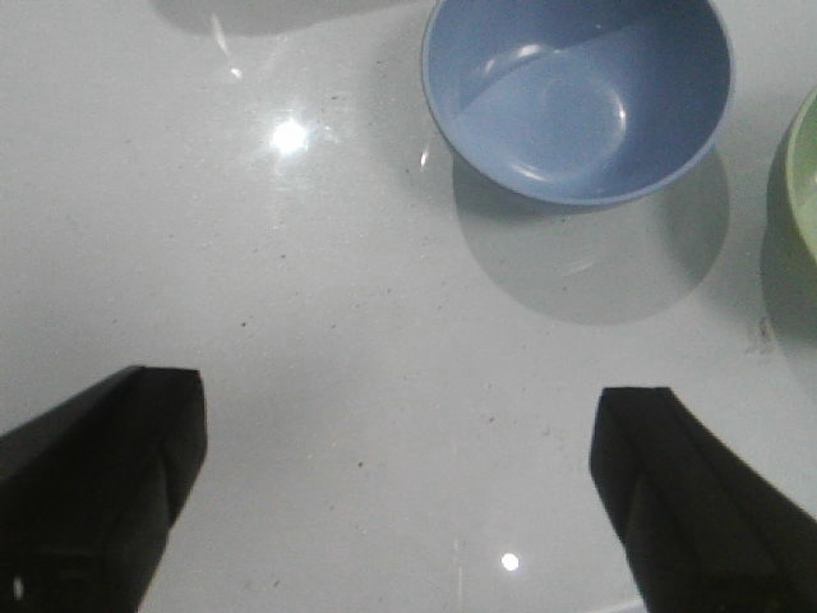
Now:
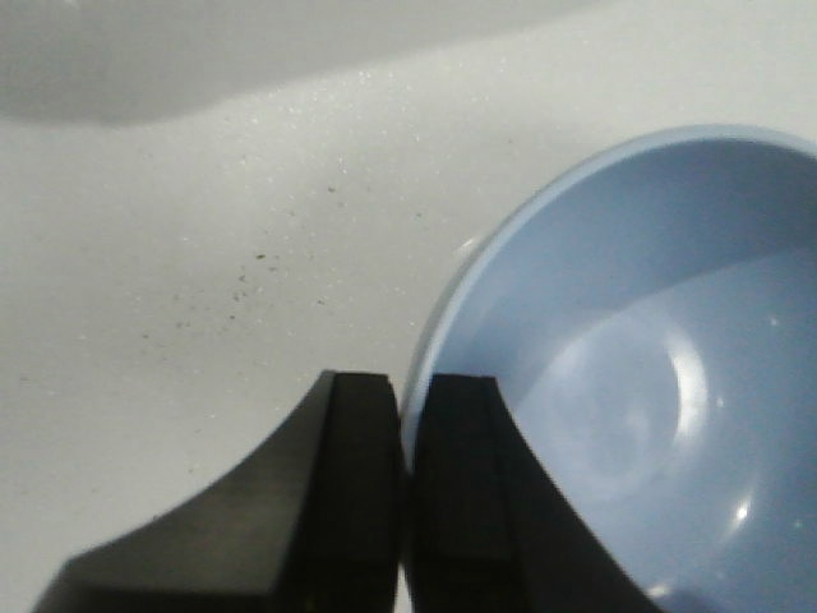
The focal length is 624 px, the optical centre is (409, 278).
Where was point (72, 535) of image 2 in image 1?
[205, 263]
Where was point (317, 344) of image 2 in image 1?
[366, 150]
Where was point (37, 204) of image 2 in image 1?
[204, 74]
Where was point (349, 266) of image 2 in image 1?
[386, 107]
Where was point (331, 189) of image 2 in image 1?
[377, 66]
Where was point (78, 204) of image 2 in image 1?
[228, 74]
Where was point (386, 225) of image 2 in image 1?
[409, 84]
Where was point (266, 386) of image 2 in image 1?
[333, 174]
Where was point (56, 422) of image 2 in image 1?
[203, 195]
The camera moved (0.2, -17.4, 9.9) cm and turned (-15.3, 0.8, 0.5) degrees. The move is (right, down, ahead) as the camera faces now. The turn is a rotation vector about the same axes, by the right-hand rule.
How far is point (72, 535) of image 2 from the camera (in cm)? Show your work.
Match in image 1: (205, 263)
Lens distortion: small
Corrected for the turn = (205, 263) rotated by (15.3, -0.8, -0.5) degrees = (185, 93)
Shift in y = 93 - 535 = -442 px
Pixels from centre = 93 - 278 = -185 px
Depth = (focal length * move down - pixels from centre * move ahead) / shift = (624 * (-17.4) - (-185) * 9.9) / (-442) = (-10857.6 - (-1831.5)) / (-442) = -9026.1 / (-442) = 20.4 cm
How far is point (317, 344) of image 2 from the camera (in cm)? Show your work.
Match in image 1: (366, 150)
Lens distortion: small
Corrected for the turn = (366, 150) rotated by (15.3, -0.8, -0.5) degrees = (351, -38)
Shift in y = -38 - 344 = -382 px
Pixels from centre = -38 - 278 = -316 px
Depth = (focal length * move down - pixels from centre * move ahead) / shift = (624 * (-17.4) - (-316) * 9.9) / (-382) = (-10857.6 - (-3128.4)) / (-382) = -7729.2 / (-382) = 20.2 cm
